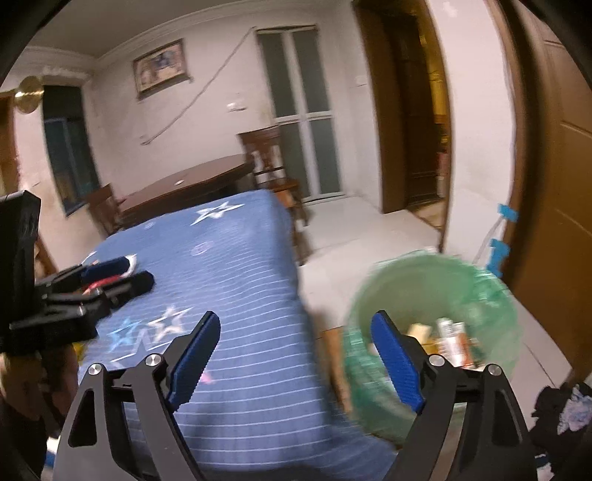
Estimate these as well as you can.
Prompt: Give a pixel on a dark wooden table, and its distance along the optical axis in m.
Response: column 185, row 184, 1.131 metres

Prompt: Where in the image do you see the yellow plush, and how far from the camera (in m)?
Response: not in the image

Prompt: Roughly how far is the spot at pixel column 236, row 390 from the spot at pixel column 191, row 199 in the actual scene? Use m.
Response: 1.158 metres

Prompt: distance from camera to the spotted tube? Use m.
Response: spotted tube not found

Prompt: What's the depth of the spot at pixel column 343, row 299 in this frame? Use m.
Response: 1.258 metres

